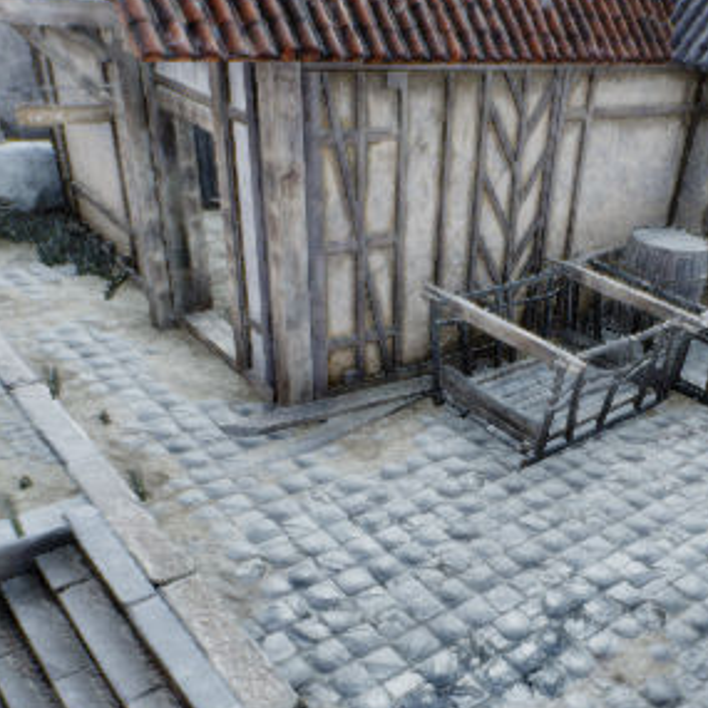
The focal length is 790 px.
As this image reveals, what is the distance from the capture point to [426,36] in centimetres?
684

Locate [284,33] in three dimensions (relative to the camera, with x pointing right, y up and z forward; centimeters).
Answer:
(-40, 217, 619)

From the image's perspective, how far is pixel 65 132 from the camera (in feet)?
35.8

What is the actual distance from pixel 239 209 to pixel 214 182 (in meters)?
5.56

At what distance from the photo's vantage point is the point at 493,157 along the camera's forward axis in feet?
25.3

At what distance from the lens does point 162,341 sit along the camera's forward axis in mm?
8881

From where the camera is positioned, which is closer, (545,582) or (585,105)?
(545,582)

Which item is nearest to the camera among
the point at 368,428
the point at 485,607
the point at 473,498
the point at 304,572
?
the point at 485,607

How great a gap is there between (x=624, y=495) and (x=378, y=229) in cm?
317

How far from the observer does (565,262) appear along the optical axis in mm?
8311

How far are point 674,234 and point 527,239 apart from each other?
194 centimetres

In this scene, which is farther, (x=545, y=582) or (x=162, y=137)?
(x=162, y=137)

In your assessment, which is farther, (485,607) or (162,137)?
(162,137)

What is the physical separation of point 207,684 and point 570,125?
20.3 ft

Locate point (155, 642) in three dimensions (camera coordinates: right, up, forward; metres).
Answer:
(-1.19, -1.80, 5.06)

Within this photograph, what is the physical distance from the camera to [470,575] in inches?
218

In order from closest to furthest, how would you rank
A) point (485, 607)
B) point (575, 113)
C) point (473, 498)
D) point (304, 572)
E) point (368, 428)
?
point (485, 607) < point (304, 572) < point (473, 498) < point (368, 428) < point (575, 113)

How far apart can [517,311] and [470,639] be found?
14.9 ft

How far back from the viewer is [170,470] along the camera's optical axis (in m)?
6.78

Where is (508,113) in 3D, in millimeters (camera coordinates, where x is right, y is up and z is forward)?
(1473, 2177, 7617)

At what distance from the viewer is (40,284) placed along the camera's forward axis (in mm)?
10111

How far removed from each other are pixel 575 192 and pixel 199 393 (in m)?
4.31

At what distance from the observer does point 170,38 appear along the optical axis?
19.2ft
